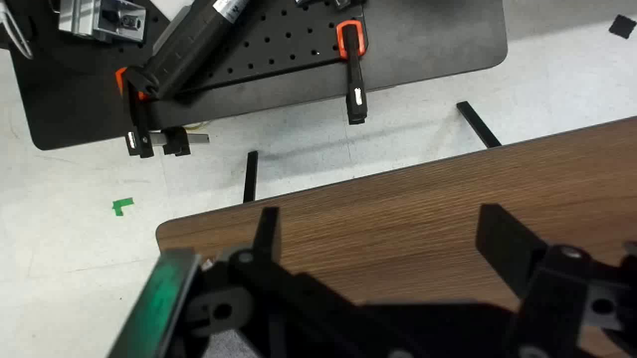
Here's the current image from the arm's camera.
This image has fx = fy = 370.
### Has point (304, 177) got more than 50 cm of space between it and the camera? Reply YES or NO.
YES

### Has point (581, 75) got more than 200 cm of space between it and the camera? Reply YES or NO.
NO

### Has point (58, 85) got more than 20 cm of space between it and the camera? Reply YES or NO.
YES

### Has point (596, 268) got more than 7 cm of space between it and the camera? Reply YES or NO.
YES

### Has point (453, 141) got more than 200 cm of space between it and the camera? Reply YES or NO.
NO

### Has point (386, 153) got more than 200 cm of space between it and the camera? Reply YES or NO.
NO

